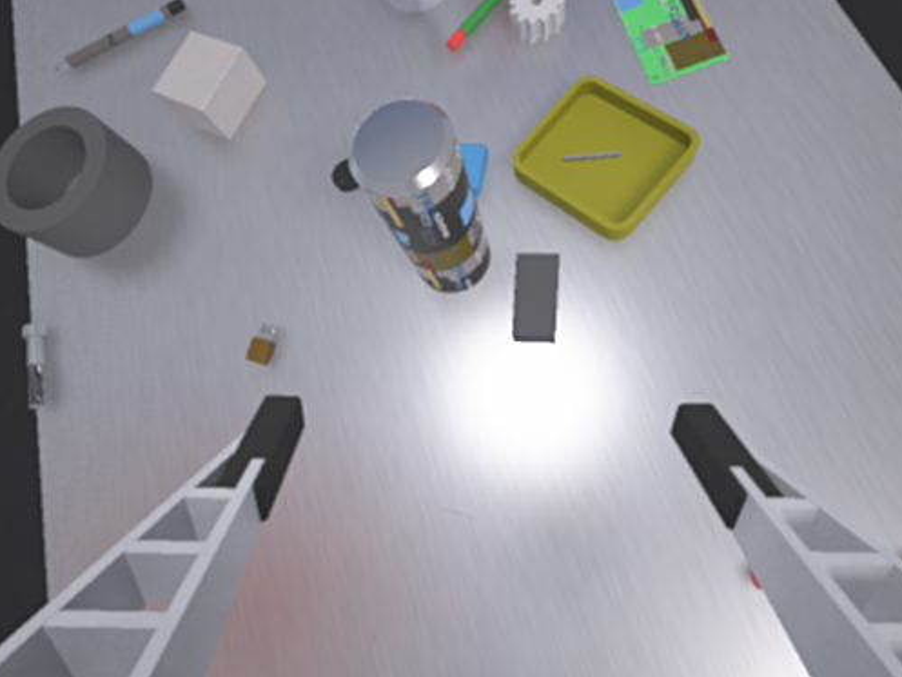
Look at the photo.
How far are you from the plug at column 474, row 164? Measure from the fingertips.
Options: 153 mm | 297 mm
297 mm

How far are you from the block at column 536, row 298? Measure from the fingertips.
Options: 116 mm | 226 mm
226 mm

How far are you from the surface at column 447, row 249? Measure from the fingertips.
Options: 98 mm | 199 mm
199 mm

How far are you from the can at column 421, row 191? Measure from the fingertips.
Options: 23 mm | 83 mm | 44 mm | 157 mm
157 mm

